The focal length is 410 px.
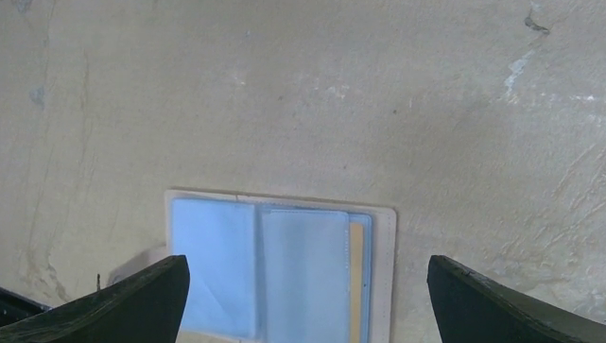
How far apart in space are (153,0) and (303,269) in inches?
7.83

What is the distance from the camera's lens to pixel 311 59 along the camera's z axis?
0.239m

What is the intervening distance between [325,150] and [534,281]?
5.21 inches

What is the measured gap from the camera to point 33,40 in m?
0.319

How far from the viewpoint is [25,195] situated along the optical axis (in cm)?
34.6

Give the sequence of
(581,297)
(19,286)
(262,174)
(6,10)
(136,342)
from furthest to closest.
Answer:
(19,286), (6,10), (262,174), (581,297), (136,342)

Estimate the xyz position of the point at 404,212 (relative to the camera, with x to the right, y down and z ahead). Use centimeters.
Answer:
(5.7, 2.3, 22.8)

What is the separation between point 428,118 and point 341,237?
0.266 feet

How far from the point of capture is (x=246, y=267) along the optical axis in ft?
0.878

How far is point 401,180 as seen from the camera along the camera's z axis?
22.7 cm

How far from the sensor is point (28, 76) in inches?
12.84

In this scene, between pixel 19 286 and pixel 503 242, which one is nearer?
pixel 503 242

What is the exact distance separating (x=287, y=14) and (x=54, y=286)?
0.978 feet

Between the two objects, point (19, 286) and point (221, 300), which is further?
point (19, 286)

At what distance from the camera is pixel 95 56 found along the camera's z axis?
0.980ft

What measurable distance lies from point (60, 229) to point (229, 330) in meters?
0.170

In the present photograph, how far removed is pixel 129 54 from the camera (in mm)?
287

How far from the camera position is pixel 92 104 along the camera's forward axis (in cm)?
30.5

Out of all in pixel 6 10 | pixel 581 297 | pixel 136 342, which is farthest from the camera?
pixel 6 10

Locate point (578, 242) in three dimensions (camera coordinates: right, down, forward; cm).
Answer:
(13.7, 3.5, 19.7)

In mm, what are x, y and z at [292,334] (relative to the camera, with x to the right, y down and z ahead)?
(-7, 105, 258)

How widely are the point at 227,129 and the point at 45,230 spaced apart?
19.8 centimetres

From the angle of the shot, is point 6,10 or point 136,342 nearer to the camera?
point 136,342
